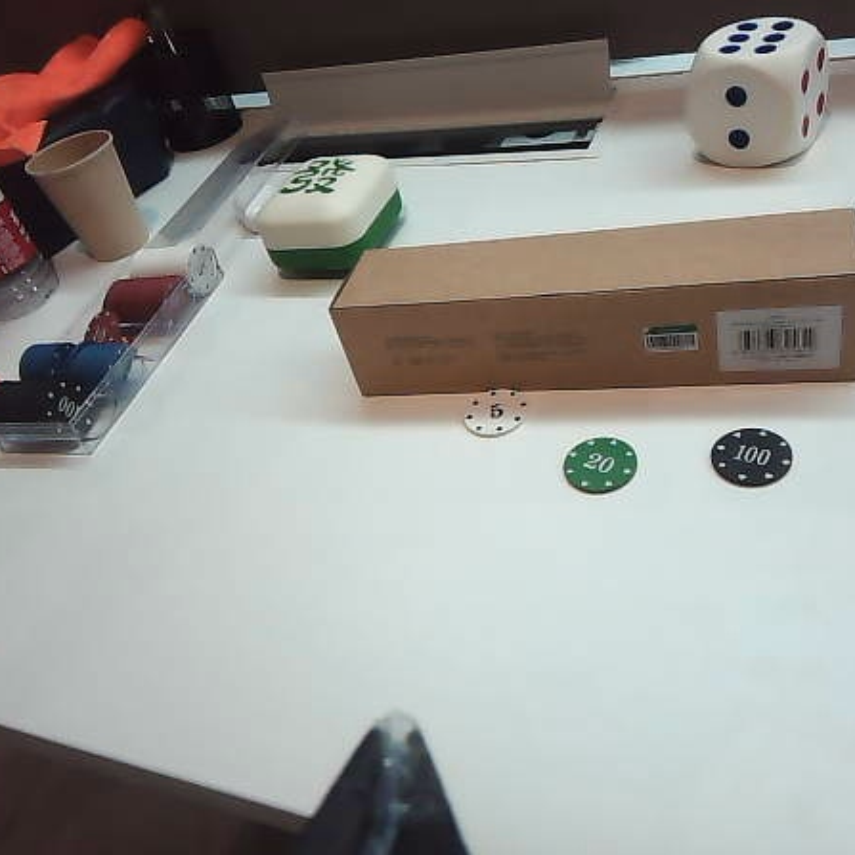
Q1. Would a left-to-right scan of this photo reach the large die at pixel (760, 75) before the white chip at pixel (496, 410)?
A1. no

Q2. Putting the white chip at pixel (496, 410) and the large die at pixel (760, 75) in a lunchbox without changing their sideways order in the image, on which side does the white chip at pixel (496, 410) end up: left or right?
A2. left

